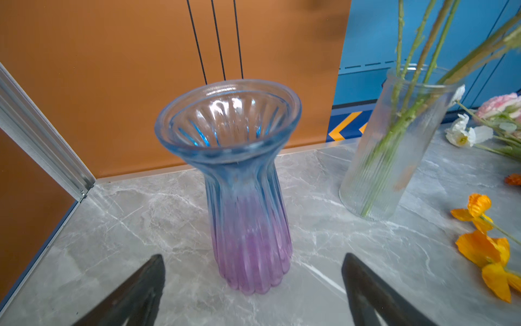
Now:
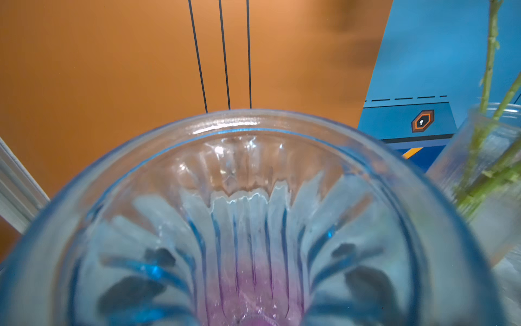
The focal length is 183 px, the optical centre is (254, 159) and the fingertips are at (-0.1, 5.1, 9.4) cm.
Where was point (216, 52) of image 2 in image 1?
[211, 36]
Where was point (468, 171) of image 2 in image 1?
[392, 115]
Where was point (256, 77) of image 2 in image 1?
[245, 54]
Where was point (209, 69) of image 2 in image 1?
[206, 51]
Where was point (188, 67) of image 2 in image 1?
[188, 51]
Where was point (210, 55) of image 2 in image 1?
[207, 39]
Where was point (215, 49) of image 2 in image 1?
[210, 34]
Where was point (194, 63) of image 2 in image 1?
[194, 48]
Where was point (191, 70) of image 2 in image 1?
[191, 54]
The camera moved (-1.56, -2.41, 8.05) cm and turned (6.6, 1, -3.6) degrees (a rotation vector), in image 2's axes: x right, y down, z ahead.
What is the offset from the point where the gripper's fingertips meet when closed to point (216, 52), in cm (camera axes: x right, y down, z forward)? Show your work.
Match in image 1: (211, 36)
Lens distortion: small, but non-square pixels can throw off triangulation
Depth ≈ 25.9 cm
Right of the camera ≈ -5.3 cm
Down from the camera ≈ -14.2 cm
From the fingertips = (right, down, depth) − fingertips = (-5.3, -14.2, 25.9) − (-0.1, 5.1, 9.4) = (-5.2, -19.3, 16.5) cm
Between the fingers? no
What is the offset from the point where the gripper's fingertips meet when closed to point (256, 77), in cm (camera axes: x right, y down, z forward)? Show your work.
Match in image 1: (245, 54)
Lens distortion: small
Corrected for the turn = (245, 54) rotated by (-6.6, -1, 3.6) degrees = (248, 80)
Disparity in x = 248 − 256 = -8 px, too small to triangulate
Depth ≈ 28.3 cm
Right of the camera ≈ 0.3 cm
Down from the camera ≈ -11.9 cm
From the fingertips = (right, down, depth) − fingertips = (0.3, -11.9, 28.3) − (-0.1, 5.1, 9.4) = (0.4, -17.0, 18.9) cm
Between the fingers? no
